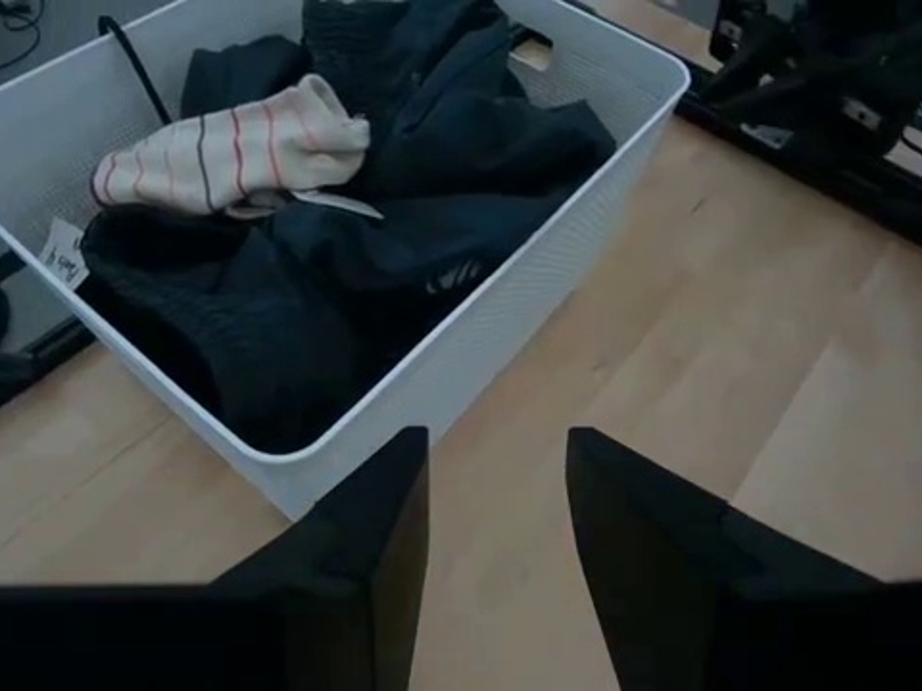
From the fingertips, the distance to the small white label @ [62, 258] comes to 37.0 centimeters.
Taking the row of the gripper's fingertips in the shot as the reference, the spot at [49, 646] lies below it.
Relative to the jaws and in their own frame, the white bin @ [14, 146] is 26.6 centimeters to the left, 4.5 centimeters up and 28.6 centimeters forward.
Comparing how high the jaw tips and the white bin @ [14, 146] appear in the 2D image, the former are lower.
